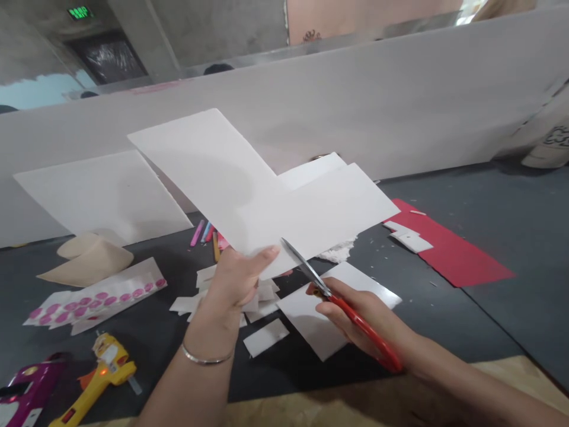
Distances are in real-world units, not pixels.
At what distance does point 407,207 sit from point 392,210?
0.296 m

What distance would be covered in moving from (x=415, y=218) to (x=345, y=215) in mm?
316

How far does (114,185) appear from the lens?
411 mm

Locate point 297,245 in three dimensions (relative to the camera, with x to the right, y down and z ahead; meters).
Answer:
(0.016, 0.057, 0.261)

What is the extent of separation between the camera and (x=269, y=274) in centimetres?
24.4

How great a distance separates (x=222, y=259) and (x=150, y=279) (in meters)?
0.292

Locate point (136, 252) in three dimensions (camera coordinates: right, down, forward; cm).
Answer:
(-40.4, 14.0, 47.3)

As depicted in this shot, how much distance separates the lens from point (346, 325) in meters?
0.205

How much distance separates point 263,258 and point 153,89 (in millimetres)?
449

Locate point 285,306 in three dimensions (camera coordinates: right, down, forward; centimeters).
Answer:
(0.0, 21.6, 33.4)

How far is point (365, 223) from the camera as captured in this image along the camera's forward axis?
11.25 inches

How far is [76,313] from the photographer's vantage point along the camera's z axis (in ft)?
0.921

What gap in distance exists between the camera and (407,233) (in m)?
0.452

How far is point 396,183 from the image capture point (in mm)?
645

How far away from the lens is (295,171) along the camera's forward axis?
288 millimetres

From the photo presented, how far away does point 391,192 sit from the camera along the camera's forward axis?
2.006 feet

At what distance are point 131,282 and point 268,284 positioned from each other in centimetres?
30.1
